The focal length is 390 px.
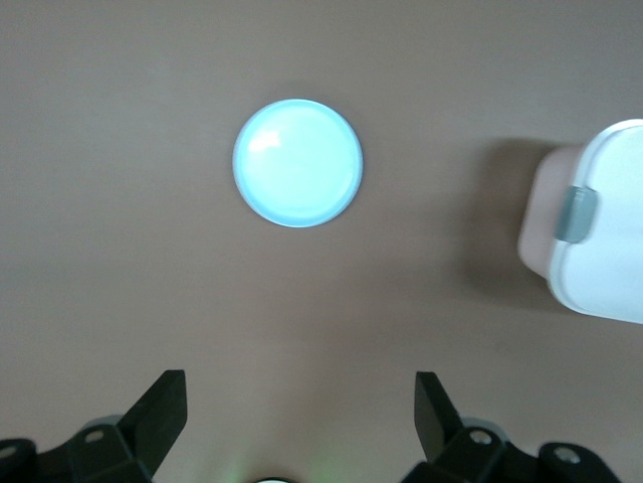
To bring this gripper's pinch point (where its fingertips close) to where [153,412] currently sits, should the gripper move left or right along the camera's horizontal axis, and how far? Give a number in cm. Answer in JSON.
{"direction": "left", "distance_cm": 4.4}

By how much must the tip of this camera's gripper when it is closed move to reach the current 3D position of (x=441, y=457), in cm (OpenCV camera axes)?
(4.0, -0.9, -6.7)

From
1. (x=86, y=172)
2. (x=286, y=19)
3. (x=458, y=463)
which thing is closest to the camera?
(x=458, y=463)

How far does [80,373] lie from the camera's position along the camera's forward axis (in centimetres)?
65.4

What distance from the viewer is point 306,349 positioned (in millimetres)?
651

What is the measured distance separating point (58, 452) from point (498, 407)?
0.72 m

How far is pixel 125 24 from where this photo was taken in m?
0.55

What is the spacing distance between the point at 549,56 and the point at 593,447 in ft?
2.21

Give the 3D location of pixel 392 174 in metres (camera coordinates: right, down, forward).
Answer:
(0.103, -0.109, 0.596)

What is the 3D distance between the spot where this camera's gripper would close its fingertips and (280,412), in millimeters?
562

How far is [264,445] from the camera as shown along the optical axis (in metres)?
0.69

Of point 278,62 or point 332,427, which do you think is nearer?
point 278,62

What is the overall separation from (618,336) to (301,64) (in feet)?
2.24

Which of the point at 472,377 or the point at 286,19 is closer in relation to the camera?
the point at 286,19

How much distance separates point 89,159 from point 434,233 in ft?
1.77

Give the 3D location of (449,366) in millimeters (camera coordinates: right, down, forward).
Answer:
(213, 206, 662)

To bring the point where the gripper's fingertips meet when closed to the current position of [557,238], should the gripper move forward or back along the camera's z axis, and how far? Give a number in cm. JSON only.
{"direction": "forward", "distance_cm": 30.8}

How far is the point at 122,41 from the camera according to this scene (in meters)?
0.55

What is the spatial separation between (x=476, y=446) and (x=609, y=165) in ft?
1.54

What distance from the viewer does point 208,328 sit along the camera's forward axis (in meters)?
0.64

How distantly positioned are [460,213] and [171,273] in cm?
46.8

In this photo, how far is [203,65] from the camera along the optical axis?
559 mm

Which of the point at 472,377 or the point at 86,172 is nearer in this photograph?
the point at 86,172

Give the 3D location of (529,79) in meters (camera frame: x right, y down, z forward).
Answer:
(0.303, -0.245, 0.570)

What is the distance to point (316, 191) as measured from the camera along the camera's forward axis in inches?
23.30

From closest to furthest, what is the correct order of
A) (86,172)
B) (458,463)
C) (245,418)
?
1. (458,463)
2. (86,172)
3. (245,418)

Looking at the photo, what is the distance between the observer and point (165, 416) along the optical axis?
0.13 m
